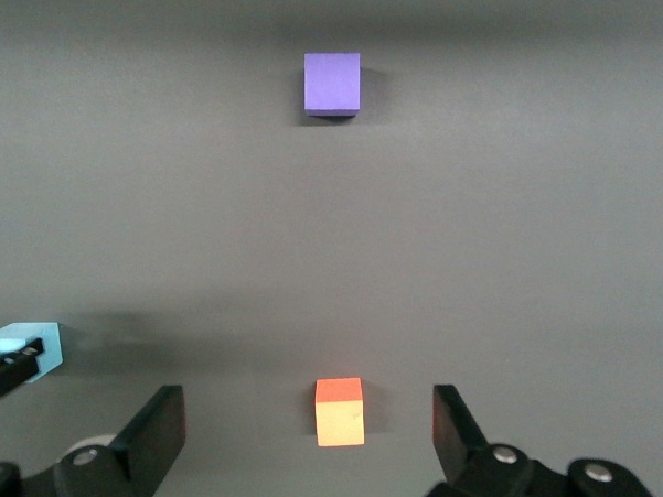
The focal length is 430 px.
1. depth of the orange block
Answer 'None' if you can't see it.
Around 54.4 cm.
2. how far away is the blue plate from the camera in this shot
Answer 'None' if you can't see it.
None
